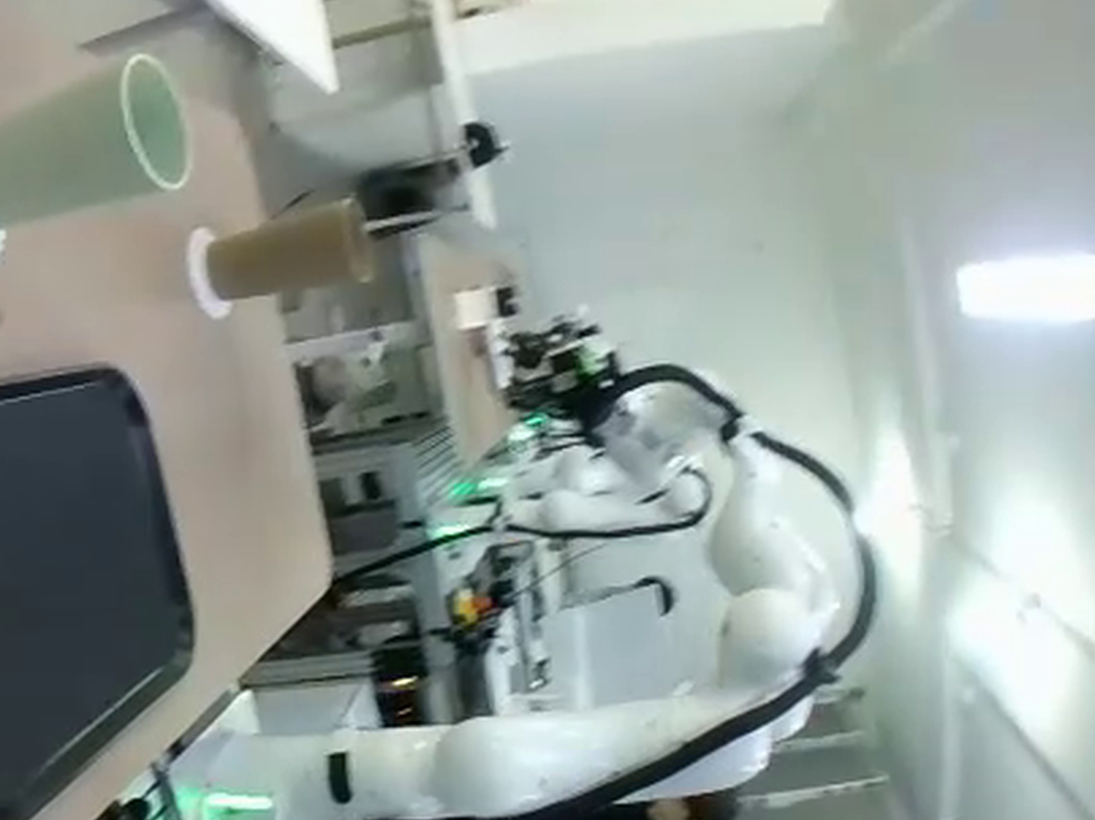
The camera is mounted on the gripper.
The breadth of the tan cup at (x=313, y=245) is about 74mm.
The camera sees the tan cup at (x=313, y=245) at a depth of 913mm.
